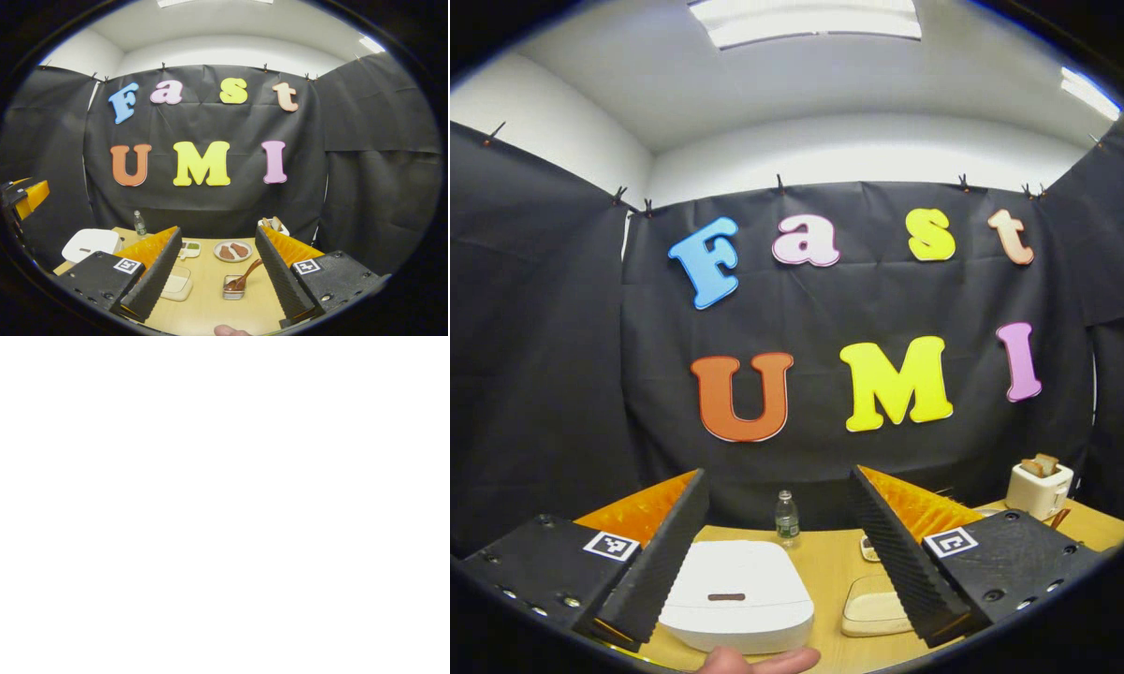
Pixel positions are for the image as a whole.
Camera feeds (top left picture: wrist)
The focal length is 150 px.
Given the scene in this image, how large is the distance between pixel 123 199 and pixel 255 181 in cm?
87.3

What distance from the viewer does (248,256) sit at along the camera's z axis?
60.7 centimetres

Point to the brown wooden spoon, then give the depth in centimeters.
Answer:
(244, 278), 35.4 centimeters

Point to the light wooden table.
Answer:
(208, 305)

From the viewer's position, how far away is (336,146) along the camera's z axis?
82.6 cm

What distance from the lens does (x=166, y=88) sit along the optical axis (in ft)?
2.933

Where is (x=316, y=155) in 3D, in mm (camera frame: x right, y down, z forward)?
(684, -111, 953)

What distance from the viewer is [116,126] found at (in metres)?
0.824

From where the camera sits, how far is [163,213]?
0.854 meters

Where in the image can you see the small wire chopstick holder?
(233, 293)

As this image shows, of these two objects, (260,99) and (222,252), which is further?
(260,99)

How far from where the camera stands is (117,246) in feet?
1.282

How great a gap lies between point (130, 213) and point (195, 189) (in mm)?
482

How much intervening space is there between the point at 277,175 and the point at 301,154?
26.0cm

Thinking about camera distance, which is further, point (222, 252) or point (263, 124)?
point (263, 124)

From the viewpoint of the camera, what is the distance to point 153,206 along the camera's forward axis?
84.9 cm

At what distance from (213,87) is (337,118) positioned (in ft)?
3.024

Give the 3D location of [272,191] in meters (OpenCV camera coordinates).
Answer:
(0.319, 0.175, 0.943)

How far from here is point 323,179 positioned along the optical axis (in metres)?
0.951
